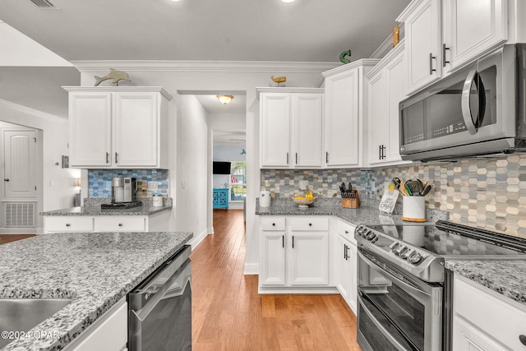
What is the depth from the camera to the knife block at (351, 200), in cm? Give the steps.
Edge pixels: (353, 189), (353, 208)
Real size across the view ≈ 22.0 cm
Size in pixels = 208 - 189 = 19 px
Focal length ≈ 280 px
Distance from the camera = focal length * real size / size in pixels = 280 * 22.0 / 19 = 324.2 cm
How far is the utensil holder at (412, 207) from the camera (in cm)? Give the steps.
Edge pixels: (413, 195), (413, 222)
Real size across the view ≈ 20.2 cm
Size in pixels = 222 - 195 = 27 px
Distance from the camera = focal length * real size / size in pixels = 280 * 20.2 / 27 = 209.5 cm
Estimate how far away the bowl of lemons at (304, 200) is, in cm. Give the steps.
Edge pixels: (294, 203), (313, 194)
Real size across the view ≈ 24.5 cm
Size in pixels = sqrt((313 - 294)^2 + (203 - 194)^2) = 21 px
Distance from the camera = focal length * real size / size in pixels = 280 * 24.5 / 21 = 326.7 cm
